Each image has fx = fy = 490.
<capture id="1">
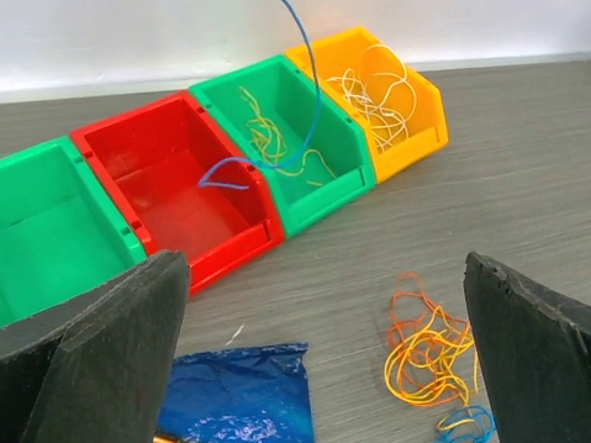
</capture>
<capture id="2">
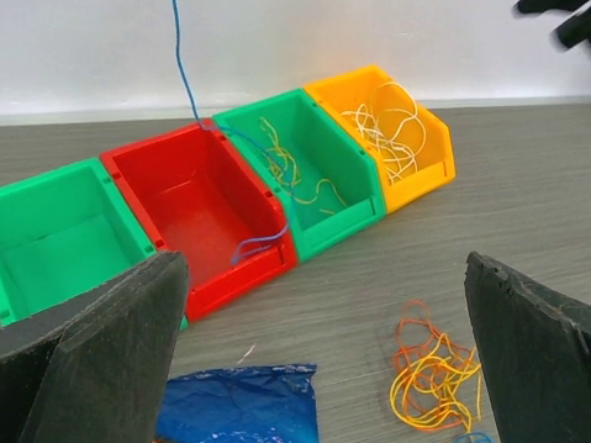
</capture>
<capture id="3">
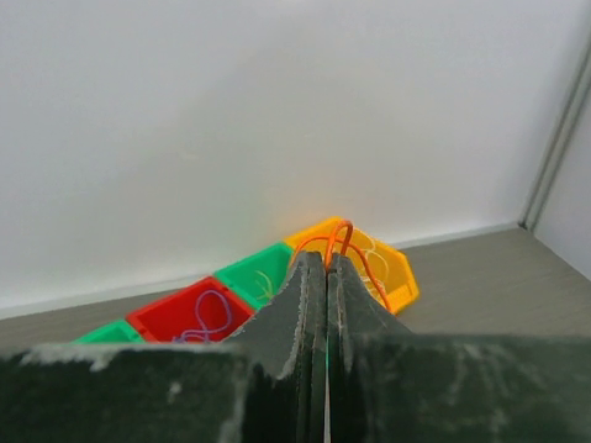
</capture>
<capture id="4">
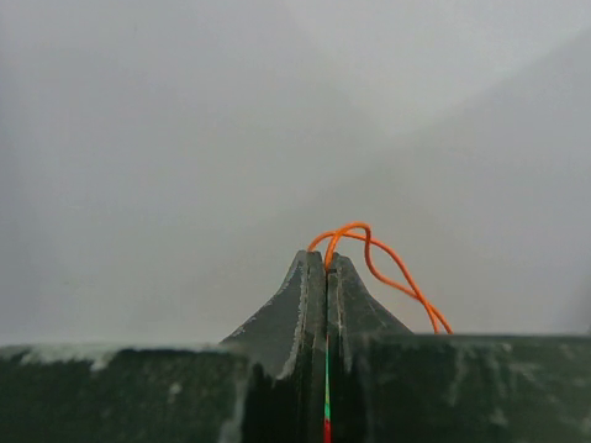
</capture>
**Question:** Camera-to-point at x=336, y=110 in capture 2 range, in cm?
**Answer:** 61.1

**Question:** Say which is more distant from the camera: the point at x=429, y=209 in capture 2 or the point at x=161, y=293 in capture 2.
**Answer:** point at x=429, y=209 in capture 2

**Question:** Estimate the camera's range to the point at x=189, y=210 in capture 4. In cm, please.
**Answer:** 70.4

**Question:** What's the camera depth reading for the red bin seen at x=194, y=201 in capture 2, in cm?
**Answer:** 55.3

